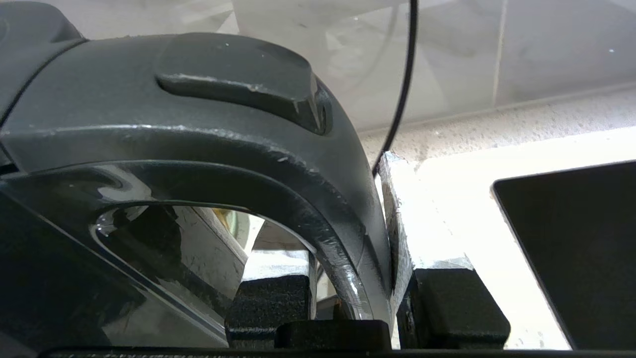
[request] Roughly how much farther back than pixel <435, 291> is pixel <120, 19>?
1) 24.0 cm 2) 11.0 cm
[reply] 1
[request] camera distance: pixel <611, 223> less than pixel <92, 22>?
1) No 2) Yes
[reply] 2
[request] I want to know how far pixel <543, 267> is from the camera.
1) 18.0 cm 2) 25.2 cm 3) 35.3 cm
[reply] 2
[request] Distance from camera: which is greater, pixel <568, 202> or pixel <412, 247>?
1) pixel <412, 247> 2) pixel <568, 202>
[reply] 2
